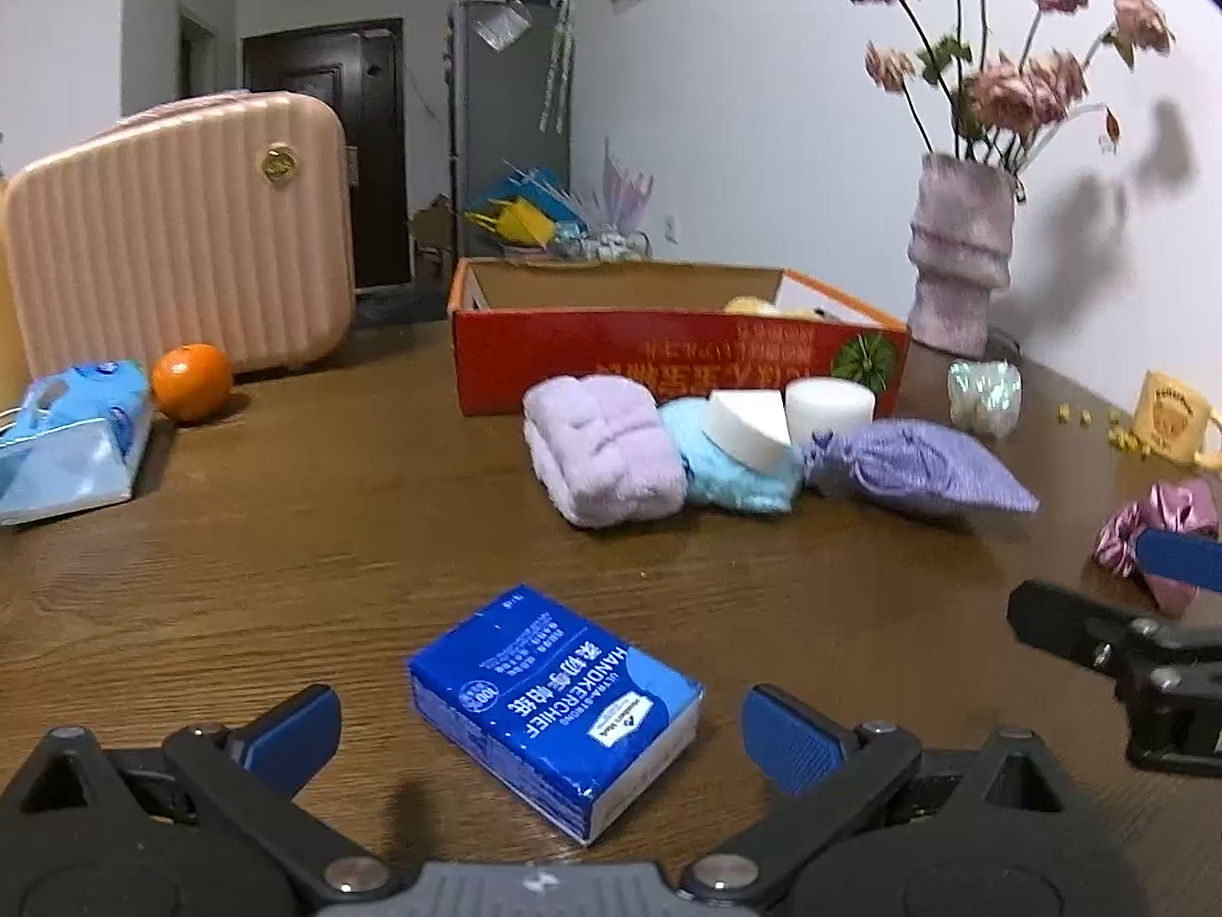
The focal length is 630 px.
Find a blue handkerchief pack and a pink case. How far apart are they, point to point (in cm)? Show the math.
Blue handkerchief pack: at (555, 711), depth ≈ 16.8 cm
Pink case: at (181, 233), depth ≈ 38.9 cm
Offset across the image ≈ 39.9 cm
Depth offset = 38.9 − 16.8 = 22.1 cm
Straight-line distance = √(offset across the image² + depth offset²) = √(39.9² + 22.1²) = 45.6 cm
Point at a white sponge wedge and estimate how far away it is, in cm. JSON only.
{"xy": [745, 422], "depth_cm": 26.9}
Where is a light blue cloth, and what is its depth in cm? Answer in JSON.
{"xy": [732, 477], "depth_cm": 28.5}
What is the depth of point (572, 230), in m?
2.21
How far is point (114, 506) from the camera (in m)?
0.31
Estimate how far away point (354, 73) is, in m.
3.45
